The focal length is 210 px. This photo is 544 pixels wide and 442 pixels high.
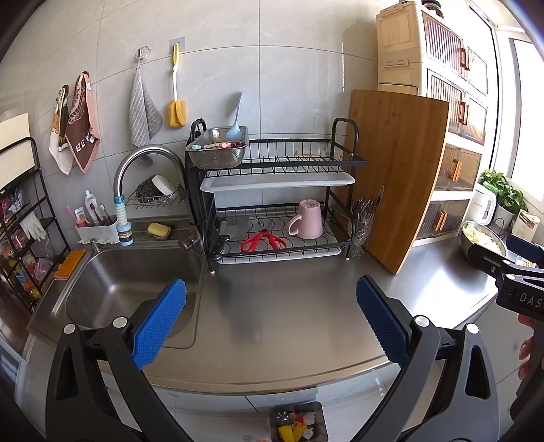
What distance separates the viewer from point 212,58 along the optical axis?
1.562ft

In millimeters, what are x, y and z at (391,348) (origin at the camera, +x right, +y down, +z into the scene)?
(51, 55, 65)

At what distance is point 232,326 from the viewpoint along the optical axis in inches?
16.60

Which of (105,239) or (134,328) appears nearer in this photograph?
(134,328)

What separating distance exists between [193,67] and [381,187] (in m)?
0.672

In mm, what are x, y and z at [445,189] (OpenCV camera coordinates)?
(596, -103, 530)

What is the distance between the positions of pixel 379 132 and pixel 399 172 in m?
0.132

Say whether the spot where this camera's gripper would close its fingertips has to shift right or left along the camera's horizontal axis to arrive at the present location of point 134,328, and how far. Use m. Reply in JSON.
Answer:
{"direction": "left", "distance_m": 0.055}

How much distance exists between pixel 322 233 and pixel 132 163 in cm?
69.4

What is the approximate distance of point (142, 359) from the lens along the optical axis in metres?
0.057

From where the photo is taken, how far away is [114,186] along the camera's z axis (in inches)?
15.75

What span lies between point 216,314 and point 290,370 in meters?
0.215

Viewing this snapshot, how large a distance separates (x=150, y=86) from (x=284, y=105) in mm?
442

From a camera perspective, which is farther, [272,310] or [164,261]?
[164,261]

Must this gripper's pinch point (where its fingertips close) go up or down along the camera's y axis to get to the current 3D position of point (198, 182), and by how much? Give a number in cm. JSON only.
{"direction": "up", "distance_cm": 12.3}

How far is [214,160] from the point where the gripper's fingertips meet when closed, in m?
0.289

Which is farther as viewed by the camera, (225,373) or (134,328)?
(225,373)

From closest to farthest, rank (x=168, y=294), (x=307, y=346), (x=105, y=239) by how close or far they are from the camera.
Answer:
1. (x=168, y=294)
2. (x=307, y=346)
3. (x=105, y=239)

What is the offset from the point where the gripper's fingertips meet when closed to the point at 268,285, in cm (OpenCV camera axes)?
(-0.9, 13.8, 40.0)

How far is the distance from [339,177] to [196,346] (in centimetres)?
51.0

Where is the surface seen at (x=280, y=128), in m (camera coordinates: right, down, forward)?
(0.026, -0.289, 0.623)

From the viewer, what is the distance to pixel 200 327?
1.356 ft

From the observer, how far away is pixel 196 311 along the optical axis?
450 millimetres

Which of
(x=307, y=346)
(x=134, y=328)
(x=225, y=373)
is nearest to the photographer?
(x=134, y=328)

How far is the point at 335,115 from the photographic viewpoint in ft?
2.014

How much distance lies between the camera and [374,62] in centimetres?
50.8

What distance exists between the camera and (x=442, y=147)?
341mm
